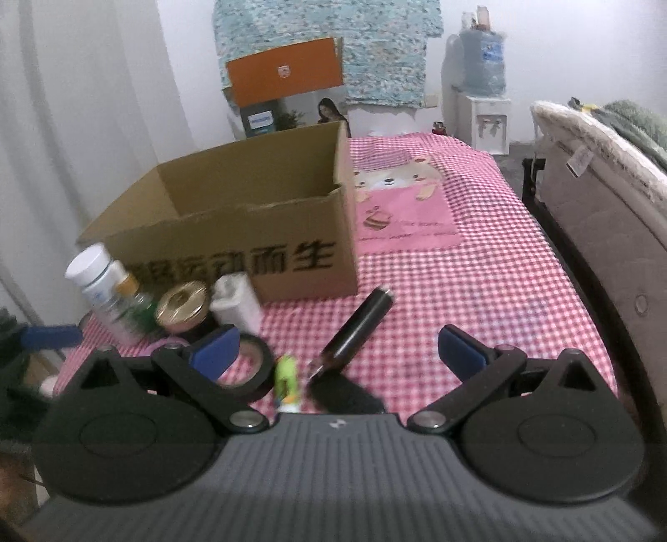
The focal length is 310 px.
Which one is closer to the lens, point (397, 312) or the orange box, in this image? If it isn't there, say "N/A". point (397, 312)
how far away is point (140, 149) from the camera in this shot about 113.3 centimeters
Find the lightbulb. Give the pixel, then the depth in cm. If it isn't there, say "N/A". N/A
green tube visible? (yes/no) yes
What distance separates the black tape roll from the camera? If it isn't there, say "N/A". about 21.5 centimeters
